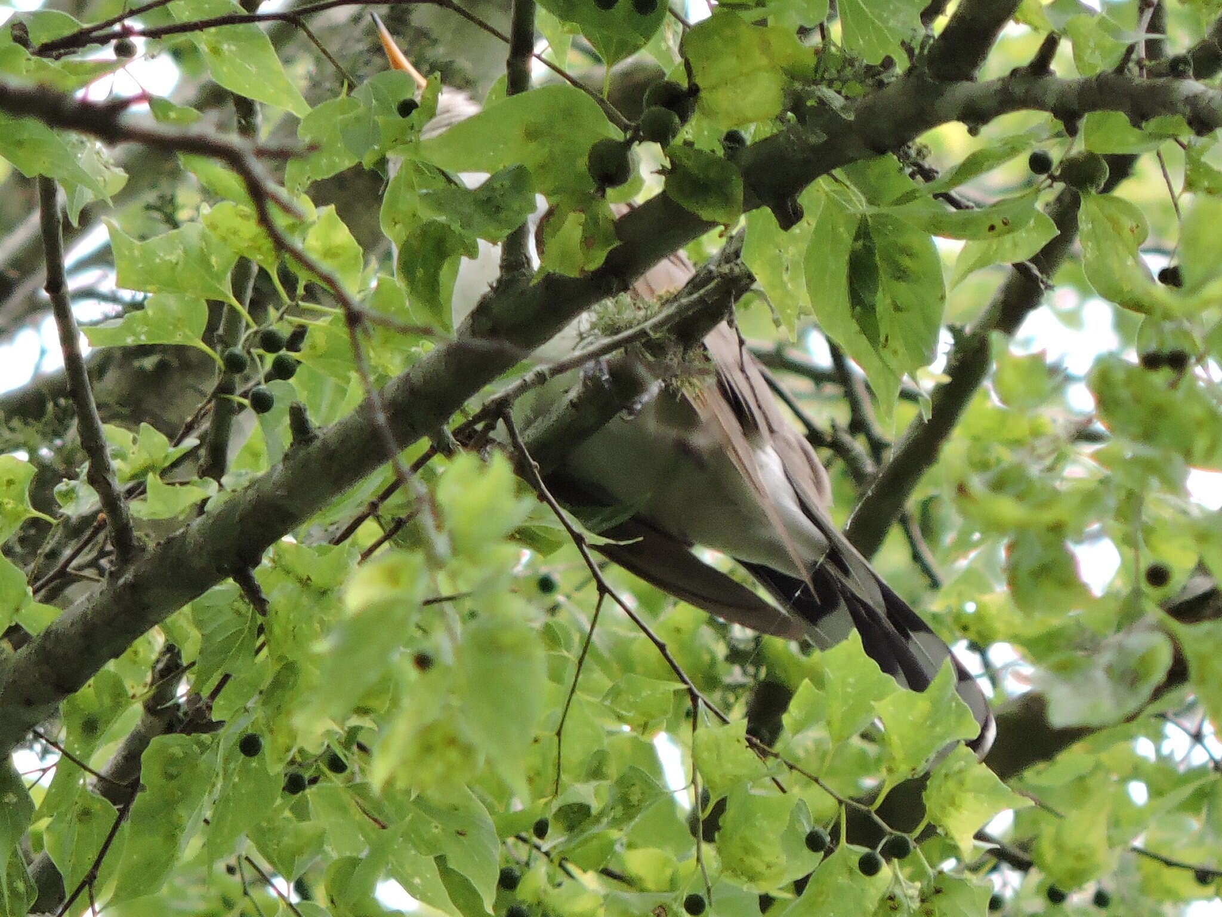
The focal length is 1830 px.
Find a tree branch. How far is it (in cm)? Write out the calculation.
Location: (82, 385)
Edges: (38, 180), (122, 565)
Size in the image = √((122 - 38)² + (565 - 180)²) = 394 px
Actual size ≈ 12.4 cm
Distance from the camera = focal length × actual size / size in the image = 1830 × 12.4 / 394 = 57.6 cm
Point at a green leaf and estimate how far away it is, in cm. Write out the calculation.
Location: (527, 138)
Edges: (419, 148), (617, 131)
Size in the image = √((617 - 419)² + (148 - 131)²) = 199 px
Actual size ≈ 5.4 cm
Distance from the camera = focal length × actual size / size in the image = 1830 × 5.4 / 199 = 49.7 cm
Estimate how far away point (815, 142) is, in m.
0.50
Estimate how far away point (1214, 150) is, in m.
0.50
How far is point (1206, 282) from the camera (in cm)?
43.6
